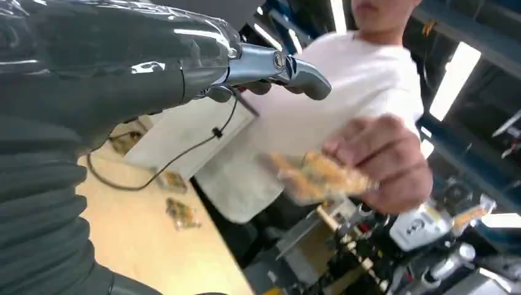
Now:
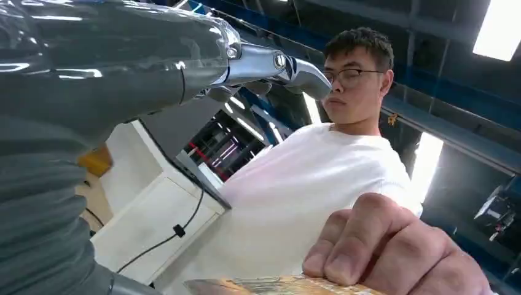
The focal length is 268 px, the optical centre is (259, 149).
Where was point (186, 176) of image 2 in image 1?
hidden
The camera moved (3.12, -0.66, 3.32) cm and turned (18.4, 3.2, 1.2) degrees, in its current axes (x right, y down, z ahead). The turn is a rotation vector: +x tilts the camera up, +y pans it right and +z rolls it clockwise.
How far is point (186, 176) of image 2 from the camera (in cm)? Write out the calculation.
Same point in image 1: hidden, so can't triangulate
Estimated depth ≈ 53.2 cm
